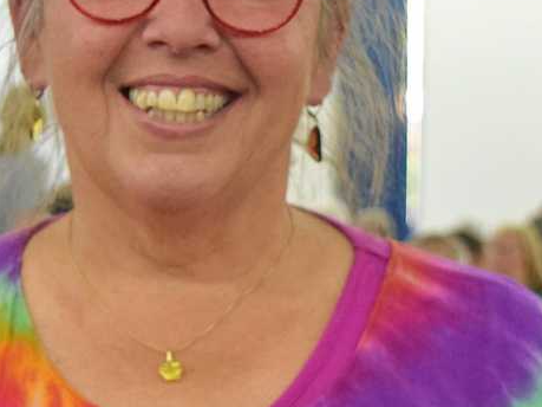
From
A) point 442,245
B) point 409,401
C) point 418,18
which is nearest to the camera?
point 409,401

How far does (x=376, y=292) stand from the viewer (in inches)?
48.3

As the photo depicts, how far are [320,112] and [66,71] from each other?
0.98 feet

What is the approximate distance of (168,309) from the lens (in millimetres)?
1230

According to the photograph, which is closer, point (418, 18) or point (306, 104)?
point (306, 104)

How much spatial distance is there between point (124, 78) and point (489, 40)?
11824 mm

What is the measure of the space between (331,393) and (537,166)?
38.7 feet

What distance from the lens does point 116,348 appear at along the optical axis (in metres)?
1.21

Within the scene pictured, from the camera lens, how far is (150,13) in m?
1.14

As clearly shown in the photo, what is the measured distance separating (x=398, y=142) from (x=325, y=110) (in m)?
0.27

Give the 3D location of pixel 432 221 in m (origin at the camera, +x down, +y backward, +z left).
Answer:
(0.15, -13.07, -1.31)

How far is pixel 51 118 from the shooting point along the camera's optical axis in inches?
53.9

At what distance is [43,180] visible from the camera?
216 centimetres

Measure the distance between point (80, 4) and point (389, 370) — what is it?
347 mm

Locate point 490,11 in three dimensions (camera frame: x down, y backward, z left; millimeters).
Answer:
(-1518, -12763, -1736)

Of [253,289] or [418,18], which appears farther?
[418,18]

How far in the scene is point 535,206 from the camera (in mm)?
12798

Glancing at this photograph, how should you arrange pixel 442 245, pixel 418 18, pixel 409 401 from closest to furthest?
pixel 409 401 < pixel 442 245 < pixel 418 18

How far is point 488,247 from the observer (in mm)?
6592

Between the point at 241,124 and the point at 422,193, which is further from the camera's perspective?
the point at 422,193

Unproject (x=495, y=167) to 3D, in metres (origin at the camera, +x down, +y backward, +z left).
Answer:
(-0.29, -12.85, -1.79)

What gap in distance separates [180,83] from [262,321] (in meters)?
0.20

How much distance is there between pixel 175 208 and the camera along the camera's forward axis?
1184 millimetres
